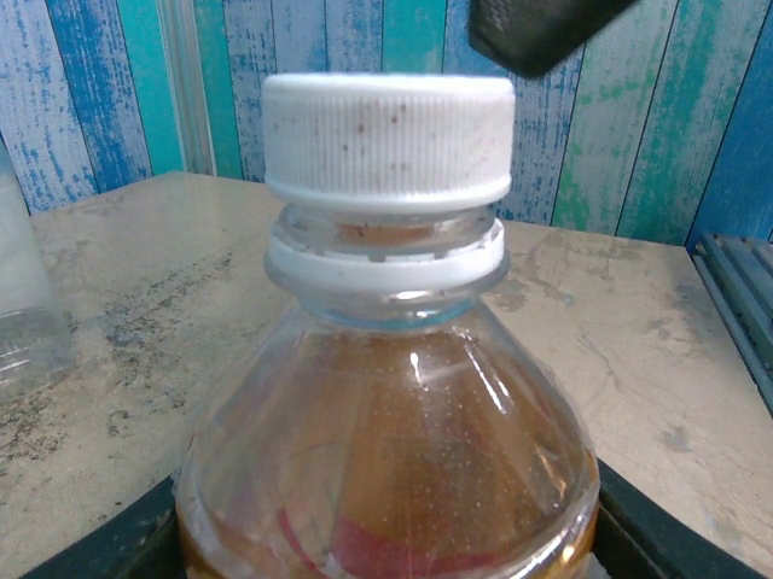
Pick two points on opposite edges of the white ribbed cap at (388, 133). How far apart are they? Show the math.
Real size: about 1.3 cm
Edges: (387, 212), (389, 75)
Size in the image = sqrt((389 - 387)^2 + (212 - 75)^2) = 137 px
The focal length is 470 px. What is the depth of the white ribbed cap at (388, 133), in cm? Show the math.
Distance from the camera = focal length * real size / size in the image = 470 * 1.3 / 137 = 4.5 cm
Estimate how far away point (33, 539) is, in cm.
19.8
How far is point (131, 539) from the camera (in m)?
0.057
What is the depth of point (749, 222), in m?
0.546
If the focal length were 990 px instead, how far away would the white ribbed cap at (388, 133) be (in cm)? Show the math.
Distance from the camera = focal length * real size / size in the image = 990 * 1.3 / 137 = 9.4 cm
